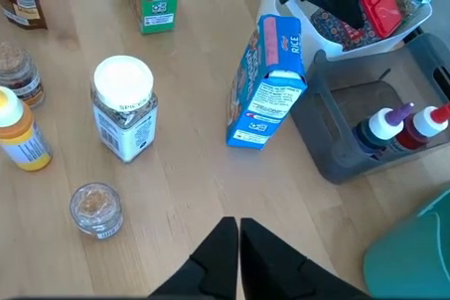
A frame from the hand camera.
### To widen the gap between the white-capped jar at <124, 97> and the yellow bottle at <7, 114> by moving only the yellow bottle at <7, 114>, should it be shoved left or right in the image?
Left

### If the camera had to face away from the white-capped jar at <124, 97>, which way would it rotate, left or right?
Right

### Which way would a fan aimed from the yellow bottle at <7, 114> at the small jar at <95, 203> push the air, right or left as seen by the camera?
Right

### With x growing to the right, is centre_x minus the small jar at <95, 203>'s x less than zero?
No

